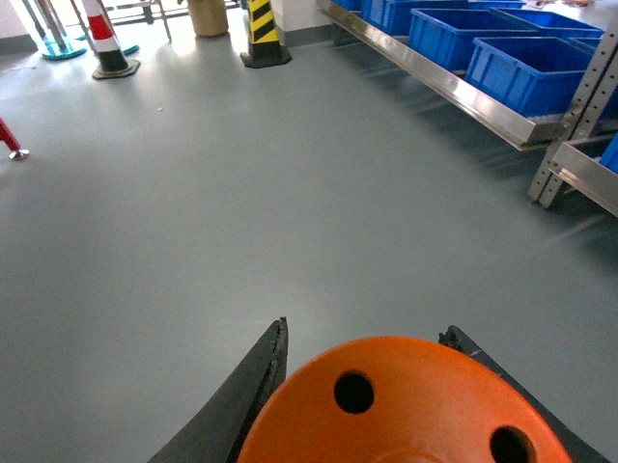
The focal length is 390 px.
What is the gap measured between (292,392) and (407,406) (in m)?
0.022

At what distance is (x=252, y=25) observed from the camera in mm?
2468

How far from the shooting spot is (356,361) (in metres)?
0.073

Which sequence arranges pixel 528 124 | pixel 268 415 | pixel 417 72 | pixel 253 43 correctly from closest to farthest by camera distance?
pixel 268 415
pixel 528 124
pixel 417 72
pixel 253 43

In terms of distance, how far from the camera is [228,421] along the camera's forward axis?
0.215ft

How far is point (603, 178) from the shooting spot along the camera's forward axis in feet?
3.845

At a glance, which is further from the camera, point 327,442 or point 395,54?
point 395,54

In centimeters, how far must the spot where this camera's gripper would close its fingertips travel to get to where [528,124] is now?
152.4

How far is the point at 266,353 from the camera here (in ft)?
0.282

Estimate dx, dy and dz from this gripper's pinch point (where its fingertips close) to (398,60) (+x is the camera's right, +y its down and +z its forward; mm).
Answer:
(402, -923, 1828)

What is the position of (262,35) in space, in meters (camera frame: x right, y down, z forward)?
(-0.354, -1.339, 2.515)

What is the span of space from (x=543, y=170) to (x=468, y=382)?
1680mm

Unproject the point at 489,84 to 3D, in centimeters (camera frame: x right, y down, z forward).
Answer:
(68.0, -61.1, 151.1)

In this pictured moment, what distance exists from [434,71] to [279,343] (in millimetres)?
1881

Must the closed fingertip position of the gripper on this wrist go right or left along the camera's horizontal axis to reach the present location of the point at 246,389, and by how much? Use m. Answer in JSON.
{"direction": "left", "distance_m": 0.023}

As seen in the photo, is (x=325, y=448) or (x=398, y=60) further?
(x=398, y=60)

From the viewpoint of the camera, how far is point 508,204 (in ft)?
5.183

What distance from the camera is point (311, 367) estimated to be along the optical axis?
73 mm

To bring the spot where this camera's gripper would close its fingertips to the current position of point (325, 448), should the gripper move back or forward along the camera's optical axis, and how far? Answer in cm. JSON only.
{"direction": "back", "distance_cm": 3.3}

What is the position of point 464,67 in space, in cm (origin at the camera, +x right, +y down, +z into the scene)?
(65.2, -75.8, 168.5)

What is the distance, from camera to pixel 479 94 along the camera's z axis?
59.77 inches

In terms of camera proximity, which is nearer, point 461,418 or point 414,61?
point 461,418

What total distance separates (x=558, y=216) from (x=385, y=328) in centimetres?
90.5

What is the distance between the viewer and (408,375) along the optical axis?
7.3 centimetres

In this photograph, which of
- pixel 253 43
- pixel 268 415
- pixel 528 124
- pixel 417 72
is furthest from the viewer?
pixel 253 43

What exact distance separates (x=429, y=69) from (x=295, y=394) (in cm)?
192.0
